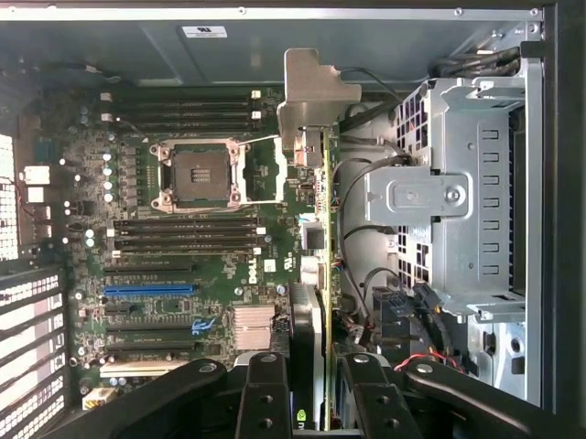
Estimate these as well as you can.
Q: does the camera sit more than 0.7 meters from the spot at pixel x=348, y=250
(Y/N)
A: N
